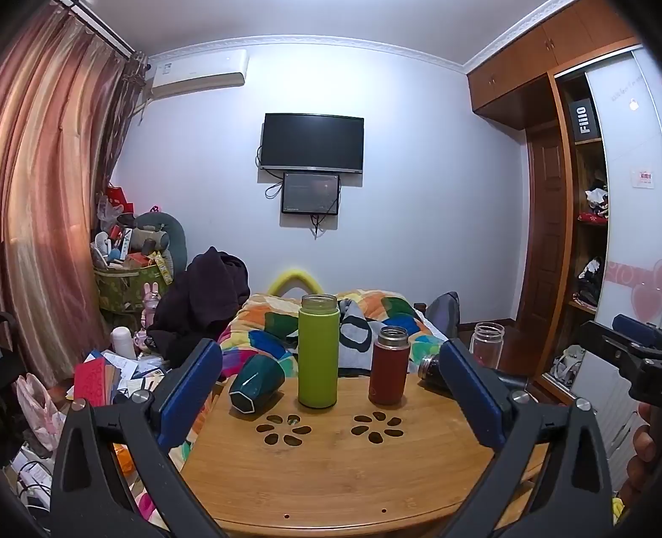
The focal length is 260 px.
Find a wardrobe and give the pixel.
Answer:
[585,205]

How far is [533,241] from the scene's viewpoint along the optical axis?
1.962 m

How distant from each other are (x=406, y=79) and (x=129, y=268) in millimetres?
2574

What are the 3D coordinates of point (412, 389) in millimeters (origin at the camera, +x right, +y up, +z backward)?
(151, -225, -432)

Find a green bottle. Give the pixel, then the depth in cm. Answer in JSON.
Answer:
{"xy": [318, 351], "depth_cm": 36.9}

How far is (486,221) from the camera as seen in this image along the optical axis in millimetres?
2033

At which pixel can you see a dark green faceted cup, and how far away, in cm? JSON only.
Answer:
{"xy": [257, 381], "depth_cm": 35.7}

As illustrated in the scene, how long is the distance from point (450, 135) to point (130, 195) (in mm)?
2791

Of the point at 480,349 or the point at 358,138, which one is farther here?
the point at 358,138

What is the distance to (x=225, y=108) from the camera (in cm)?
164.8

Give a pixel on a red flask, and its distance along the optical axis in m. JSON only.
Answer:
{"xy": [388, 366], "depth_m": 0.380}

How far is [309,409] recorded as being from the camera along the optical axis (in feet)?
1.225

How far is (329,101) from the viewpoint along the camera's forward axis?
1.723 metres

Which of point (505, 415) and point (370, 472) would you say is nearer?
point (505, 415)

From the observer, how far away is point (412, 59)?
5.574 ft

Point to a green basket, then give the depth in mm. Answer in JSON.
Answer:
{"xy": [128, 285], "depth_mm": 1322}

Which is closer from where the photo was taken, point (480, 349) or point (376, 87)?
point (480, 349)

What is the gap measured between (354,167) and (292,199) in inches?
19.96

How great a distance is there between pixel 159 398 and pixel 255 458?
0.268m

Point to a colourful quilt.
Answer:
[374,315]

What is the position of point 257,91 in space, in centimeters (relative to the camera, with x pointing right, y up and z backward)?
(-57.7, 139.6, -164.8)

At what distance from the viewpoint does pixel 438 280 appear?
6.792ft

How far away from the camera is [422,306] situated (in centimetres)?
141.5
